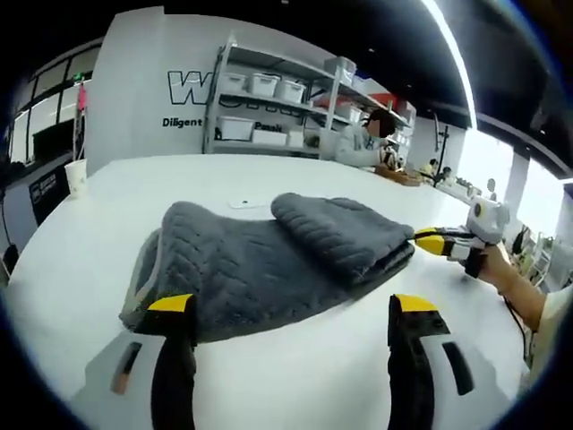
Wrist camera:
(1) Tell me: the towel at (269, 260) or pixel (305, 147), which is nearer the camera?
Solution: The towel at (269, 260)
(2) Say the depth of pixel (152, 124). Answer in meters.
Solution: Around 1.656 m
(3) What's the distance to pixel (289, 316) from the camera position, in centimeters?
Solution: Around 14.8 cm
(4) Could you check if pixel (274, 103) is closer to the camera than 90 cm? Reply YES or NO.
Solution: NO
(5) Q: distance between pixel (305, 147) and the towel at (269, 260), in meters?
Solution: Around 2.597 m
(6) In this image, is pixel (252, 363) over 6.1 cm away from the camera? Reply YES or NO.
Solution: YES
